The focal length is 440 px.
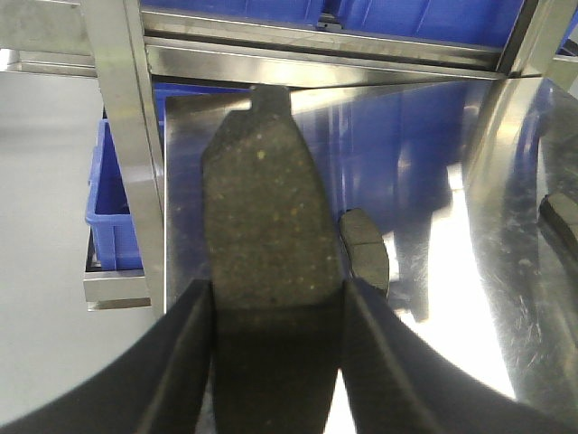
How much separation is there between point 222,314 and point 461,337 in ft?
1.00

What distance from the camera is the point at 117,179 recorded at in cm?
102.4

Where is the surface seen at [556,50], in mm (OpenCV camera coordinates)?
(439, -232, 701)

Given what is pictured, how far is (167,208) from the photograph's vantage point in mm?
447

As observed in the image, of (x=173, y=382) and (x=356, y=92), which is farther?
(x=356, y=92)

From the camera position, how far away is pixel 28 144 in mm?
1928

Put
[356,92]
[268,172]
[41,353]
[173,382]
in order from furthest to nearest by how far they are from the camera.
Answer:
[41,353], [356,92], [268,172], [173,382]

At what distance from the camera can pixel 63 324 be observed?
1.28m

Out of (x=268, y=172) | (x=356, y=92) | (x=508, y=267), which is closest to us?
(x=268, y=172)

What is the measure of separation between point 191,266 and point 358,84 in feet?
1.35

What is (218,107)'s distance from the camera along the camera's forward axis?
0.60 m

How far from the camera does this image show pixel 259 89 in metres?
0.12

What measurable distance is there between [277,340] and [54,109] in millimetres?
2348

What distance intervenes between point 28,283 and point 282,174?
1507 millimetres

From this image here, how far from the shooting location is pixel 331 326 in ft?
0.37

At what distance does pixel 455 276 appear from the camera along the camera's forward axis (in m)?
0.40

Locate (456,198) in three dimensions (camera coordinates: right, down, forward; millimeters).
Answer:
(193, 1, 482)

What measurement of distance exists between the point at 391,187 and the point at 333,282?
0.40m

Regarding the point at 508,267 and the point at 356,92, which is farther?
the point at 356,92

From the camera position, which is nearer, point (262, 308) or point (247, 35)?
point (262, 308)

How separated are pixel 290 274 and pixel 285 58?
1.831 ft

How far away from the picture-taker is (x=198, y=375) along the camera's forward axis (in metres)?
0.10

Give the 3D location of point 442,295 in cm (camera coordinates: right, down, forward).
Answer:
(14.3, 8.4, 38.5)
